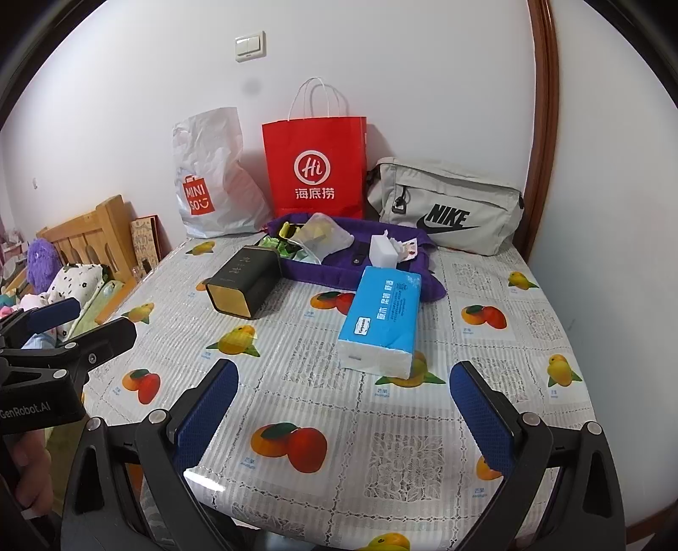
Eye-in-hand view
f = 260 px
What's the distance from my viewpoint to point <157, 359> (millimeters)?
approximately 320 millimeters
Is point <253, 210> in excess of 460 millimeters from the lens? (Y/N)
Y
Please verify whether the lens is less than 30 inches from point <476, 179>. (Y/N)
Y
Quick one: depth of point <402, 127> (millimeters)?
approximately 576 millimeters
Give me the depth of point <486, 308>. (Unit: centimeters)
approximately 40.1 centimeters
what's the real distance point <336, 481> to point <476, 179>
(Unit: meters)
approximately 0.595 meters
